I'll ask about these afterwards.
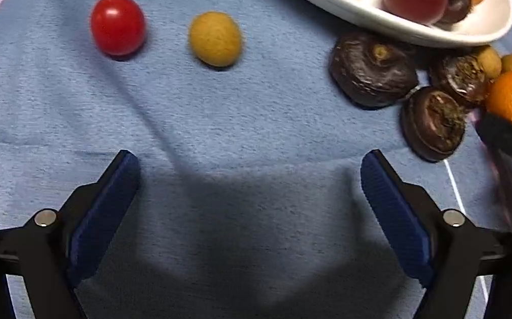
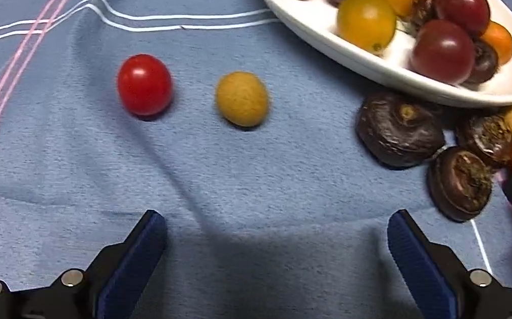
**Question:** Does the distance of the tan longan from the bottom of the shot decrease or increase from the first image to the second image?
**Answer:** decrease

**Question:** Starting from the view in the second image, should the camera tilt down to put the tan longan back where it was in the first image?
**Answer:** yes

